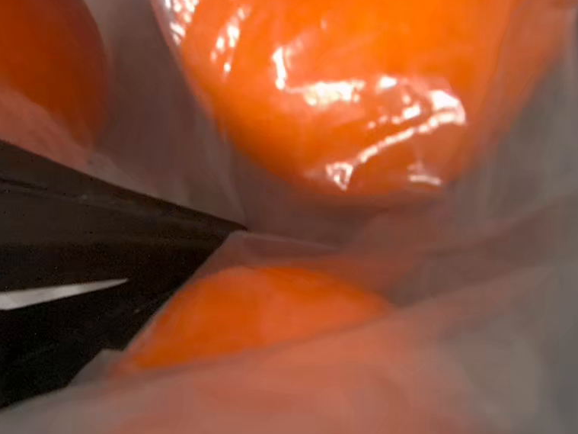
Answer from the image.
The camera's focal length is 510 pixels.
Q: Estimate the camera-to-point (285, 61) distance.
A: 7.1 centimeters.
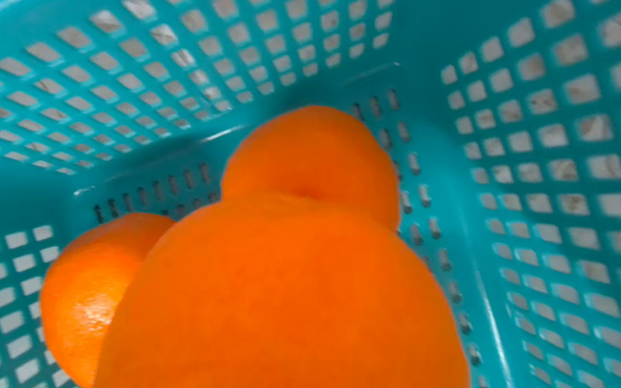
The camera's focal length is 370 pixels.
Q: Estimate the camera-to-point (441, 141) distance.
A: 17.8 centimeters.
